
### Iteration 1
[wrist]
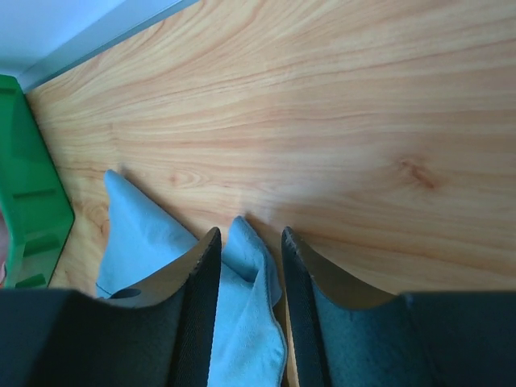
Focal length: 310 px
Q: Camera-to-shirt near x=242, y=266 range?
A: 6.6 inches

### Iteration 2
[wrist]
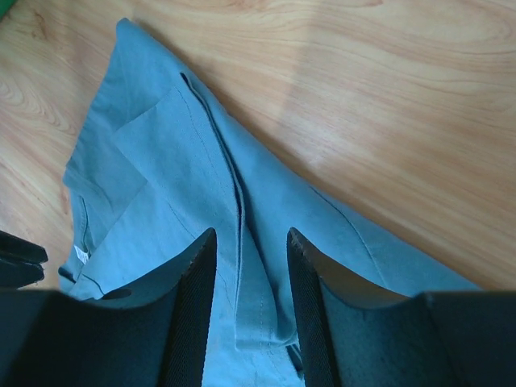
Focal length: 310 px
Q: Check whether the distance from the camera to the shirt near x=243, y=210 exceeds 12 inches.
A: Nope
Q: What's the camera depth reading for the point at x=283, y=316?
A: 7.9 inches

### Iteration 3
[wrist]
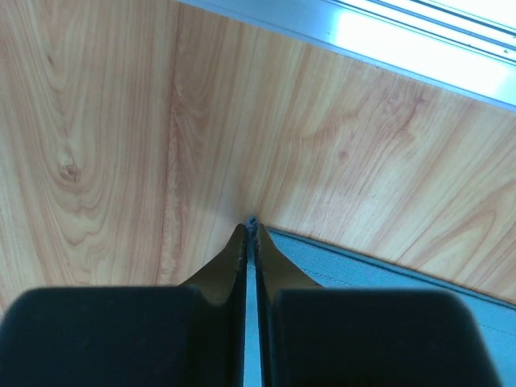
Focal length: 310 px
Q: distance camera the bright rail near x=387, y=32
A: 4.1 inches
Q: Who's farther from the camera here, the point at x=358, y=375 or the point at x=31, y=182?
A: The point at x=31, y=182

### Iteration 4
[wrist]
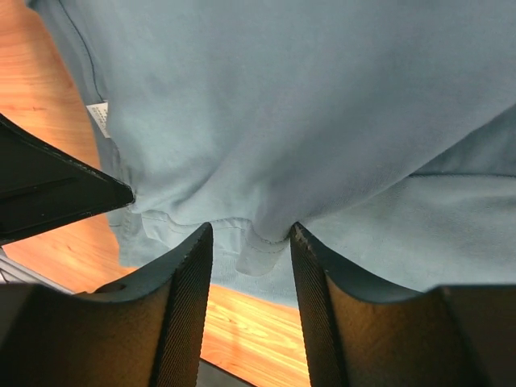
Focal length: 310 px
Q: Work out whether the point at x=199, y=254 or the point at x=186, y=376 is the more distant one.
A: The point at x=199, y=254
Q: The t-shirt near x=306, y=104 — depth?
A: 5.3 inches
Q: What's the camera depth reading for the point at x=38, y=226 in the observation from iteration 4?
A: 6.7 inches
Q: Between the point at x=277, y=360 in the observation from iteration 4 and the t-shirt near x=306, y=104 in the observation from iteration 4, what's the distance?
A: 8.4 inches
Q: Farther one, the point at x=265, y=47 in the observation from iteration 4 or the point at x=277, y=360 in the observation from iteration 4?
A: The point at x=277, y=360 in the observation from iteration 4
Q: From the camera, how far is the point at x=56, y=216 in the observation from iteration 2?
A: 15.1 inches
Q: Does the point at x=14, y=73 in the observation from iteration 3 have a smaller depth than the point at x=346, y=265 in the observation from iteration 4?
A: Nope
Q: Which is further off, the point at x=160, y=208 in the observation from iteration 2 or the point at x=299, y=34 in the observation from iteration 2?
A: The point at x=160, y=208 in the observation from iteration 2
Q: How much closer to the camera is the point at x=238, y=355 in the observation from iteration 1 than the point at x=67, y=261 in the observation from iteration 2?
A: 8.5 inches
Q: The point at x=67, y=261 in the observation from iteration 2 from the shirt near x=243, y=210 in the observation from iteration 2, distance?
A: 12.6 inches
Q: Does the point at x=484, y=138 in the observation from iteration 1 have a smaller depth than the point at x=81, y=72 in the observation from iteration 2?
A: Yep
